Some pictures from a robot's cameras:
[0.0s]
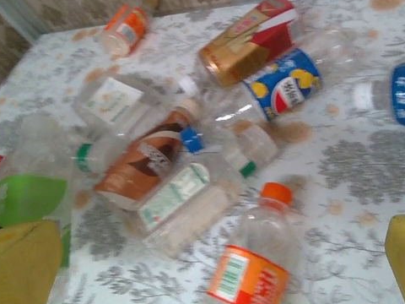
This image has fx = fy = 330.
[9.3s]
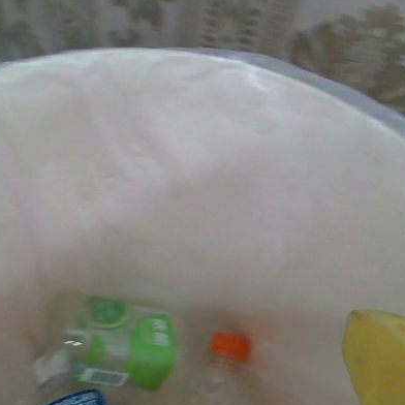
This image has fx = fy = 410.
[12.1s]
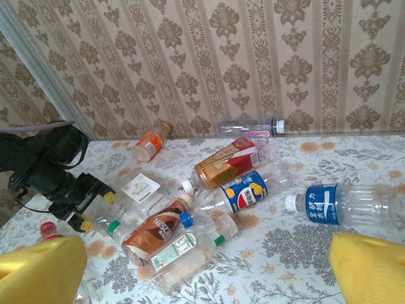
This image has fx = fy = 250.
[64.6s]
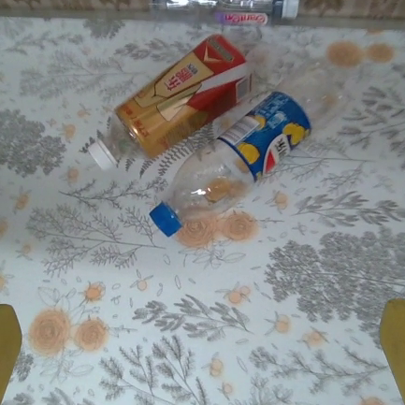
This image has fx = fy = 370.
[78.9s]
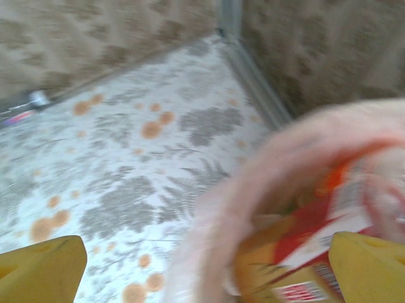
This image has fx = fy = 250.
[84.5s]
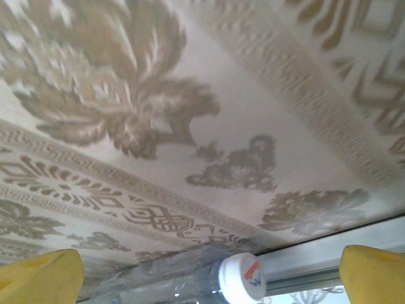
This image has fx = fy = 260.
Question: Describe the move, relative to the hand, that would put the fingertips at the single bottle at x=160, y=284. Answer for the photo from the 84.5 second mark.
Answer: Roughly 4.0 cm to the left, 11.4 cm down and 8.3 cm forward.

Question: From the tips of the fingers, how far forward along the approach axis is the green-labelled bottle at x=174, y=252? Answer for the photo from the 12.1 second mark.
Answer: Something like 22.0 cm.

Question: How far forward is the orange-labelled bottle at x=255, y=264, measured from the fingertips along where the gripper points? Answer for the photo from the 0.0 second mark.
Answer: Estimated 11.1 cm.

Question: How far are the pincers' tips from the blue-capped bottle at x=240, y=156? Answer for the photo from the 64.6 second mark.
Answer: It's 24.6 cm.

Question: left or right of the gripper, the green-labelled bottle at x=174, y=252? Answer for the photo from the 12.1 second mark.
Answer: Left, judging by the image.

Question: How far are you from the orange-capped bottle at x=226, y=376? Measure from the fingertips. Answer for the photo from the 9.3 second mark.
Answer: Something like 26.1 cm.

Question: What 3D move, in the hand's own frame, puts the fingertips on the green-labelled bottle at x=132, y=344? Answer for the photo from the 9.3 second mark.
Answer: It's 1.7 cm to the left, 17.6 cm down and 15.8 cm forward.

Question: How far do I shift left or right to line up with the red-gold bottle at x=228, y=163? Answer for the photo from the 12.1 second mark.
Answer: Something like 5.3 cm to the right.

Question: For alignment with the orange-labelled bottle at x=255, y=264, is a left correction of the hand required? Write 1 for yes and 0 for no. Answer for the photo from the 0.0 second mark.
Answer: 0

